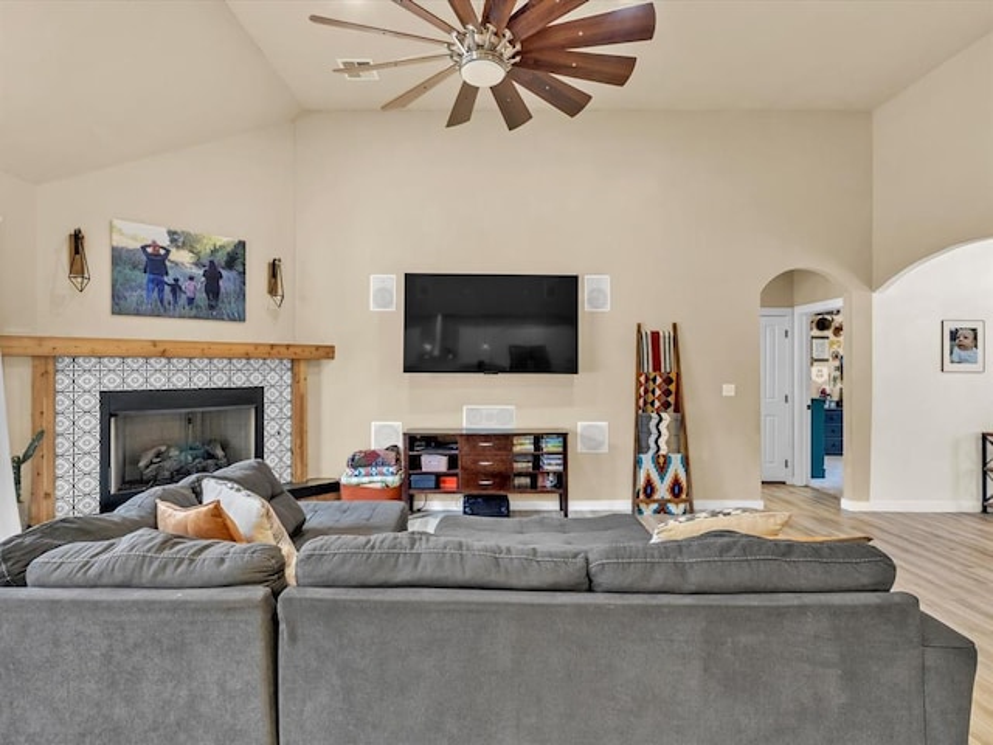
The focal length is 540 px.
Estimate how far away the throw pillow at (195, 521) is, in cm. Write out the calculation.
Endpoints: (156, 527), (242, 534)
Real size ≈ 29.5 cm
Size in the image = √((242 − 156)² + (534 − 527)²) = 86 px
Depth = focal length × real size ÷ size in the image = 540 × 29.5 ÷ 86 = 185.2 cm
